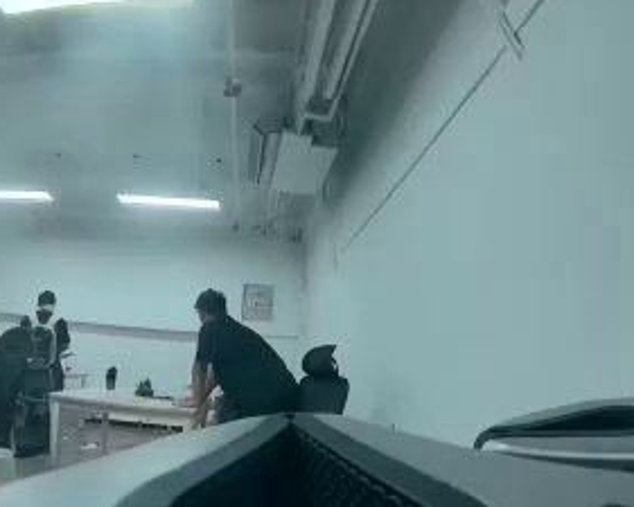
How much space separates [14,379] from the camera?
1260 mm

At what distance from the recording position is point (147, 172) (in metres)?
4.058

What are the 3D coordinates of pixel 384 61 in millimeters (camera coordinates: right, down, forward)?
(534, -1453, 2386)

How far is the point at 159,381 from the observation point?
447.5 centimetres

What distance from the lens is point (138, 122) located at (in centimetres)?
322.1

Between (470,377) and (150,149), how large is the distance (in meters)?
3.912

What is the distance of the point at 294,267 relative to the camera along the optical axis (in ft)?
17.673

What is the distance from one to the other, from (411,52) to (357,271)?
1726mm

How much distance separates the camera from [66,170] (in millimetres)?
3860

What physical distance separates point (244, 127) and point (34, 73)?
217.8 cm

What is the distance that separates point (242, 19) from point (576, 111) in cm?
241.8

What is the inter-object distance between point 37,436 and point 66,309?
329.7 centimetres

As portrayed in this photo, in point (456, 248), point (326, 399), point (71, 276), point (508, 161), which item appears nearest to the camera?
point (508, 161)

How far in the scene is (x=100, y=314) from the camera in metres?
4.451

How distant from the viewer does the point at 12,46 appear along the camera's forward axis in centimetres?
208.9

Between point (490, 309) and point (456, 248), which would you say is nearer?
point (490, 309)

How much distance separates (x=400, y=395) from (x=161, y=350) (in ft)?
12.752

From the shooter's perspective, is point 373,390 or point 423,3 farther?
point 373,390

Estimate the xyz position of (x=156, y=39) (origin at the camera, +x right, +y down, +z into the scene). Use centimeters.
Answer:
(-130.4, -180.7, 237.5)

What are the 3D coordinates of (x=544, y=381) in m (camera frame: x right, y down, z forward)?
(0.743, 0.412, 0.973)

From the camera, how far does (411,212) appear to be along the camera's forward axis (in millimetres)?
1991

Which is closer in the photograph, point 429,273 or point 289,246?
point 429,273

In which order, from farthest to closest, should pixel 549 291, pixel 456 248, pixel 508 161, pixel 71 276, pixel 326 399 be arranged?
1. pixel 71 276
2. pixel 326 399
3. pixel 456 248
4. pixel 508 161
5. pixel 549 291
